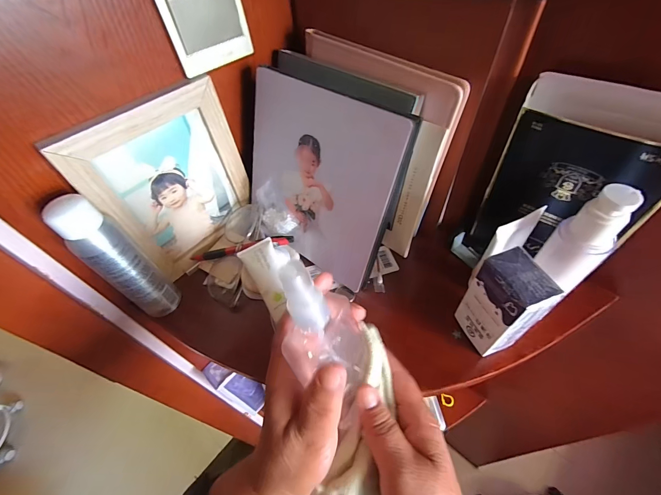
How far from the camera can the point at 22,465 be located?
1173 mm

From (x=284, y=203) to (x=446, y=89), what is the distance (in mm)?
218

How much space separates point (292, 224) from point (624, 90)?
12.70 inches

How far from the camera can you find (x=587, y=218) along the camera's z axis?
0.23m

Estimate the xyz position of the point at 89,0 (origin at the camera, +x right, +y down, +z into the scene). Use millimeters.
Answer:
(-193, -197, 243)

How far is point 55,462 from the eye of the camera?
1162 mm

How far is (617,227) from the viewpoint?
223mm

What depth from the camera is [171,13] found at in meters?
0.28

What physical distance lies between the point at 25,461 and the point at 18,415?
0.580ft

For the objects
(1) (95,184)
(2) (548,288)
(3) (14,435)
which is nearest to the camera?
(2) (548,288)

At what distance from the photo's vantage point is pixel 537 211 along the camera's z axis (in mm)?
272

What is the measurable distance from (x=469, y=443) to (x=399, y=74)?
4.348 ft

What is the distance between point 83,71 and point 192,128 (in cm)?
9.9

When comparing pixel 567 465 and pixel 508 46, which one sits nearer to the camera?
pixel 508 46

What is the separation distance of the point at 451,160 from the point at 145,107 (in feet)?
1.02

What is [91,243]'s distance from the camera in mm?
276

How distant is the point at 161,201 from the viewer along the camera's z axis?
35.0 centimetres

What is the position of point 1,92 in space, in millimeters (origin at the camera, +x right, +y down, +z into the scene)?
(-251, -118, 233)

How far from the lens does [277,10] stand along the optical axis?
359 millimetres

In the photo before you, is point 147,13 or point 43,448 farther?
point 43,448

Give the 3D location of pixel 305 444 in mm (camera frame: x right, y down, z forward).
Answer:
(-15, 119, 184)

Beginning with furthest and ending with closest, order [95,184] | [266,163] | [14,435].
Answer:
[14,435] > [266,163] > [95,184]
